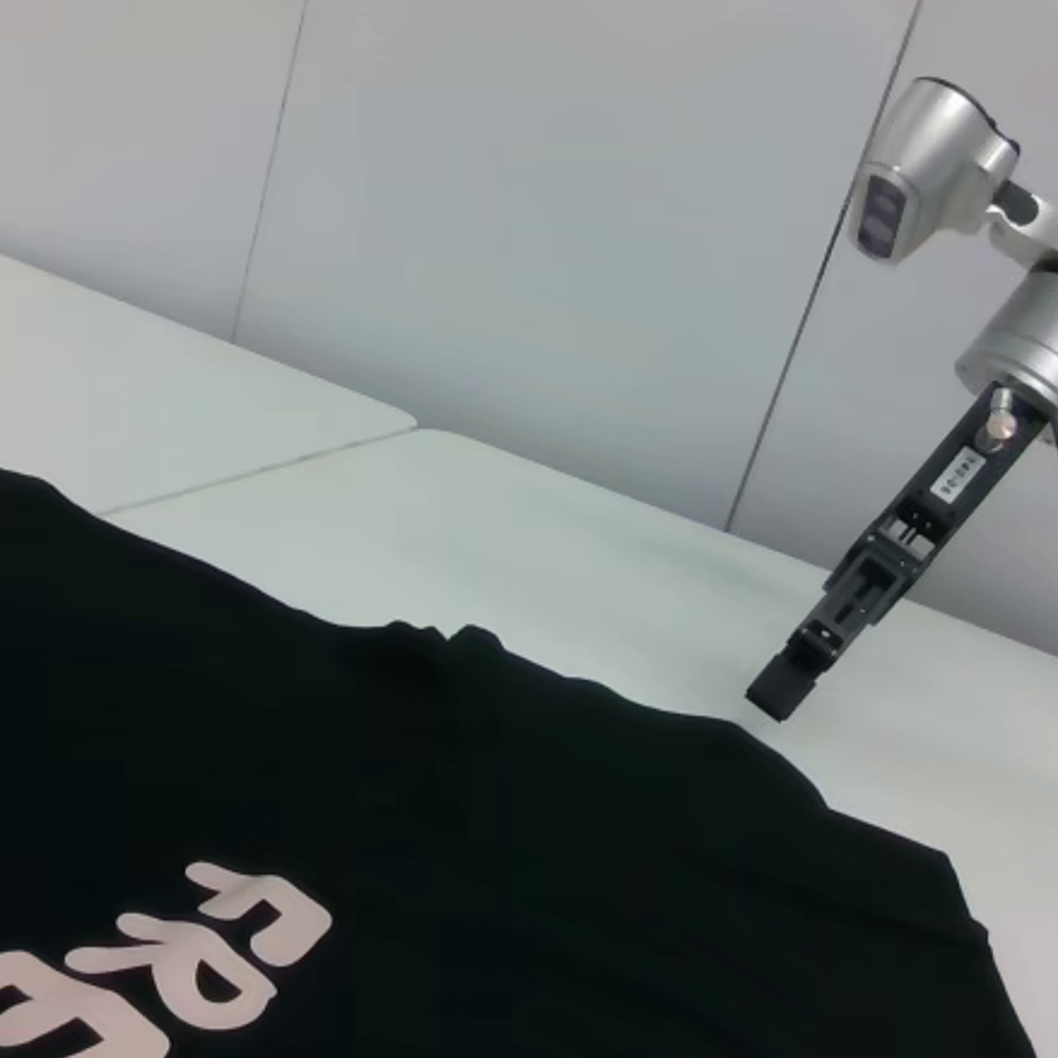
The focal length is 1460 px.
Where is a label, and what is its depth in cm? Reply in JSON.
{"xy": [965, 468], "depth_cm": 50.8}
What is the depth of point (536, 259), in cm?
85.8
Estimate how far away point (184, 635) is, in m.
0.522
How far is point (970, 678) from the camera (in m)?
0.699
